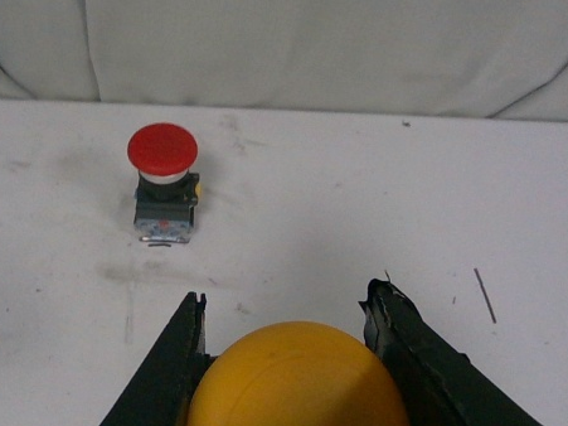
**The red-capped button seen at [161, 149] narrower than 60 mm?**
Yes.

**When the yellow button seen at [297, 405] is moved to the red-capped button seen at [161, 149], does it go right or left in the photo?**
Left.

**In camera depth, does carrying the red-capped button seen at [161, 149] to the yellow button seen at [297, 405] take it farther from the lens or closer to the lens?**
Closer.

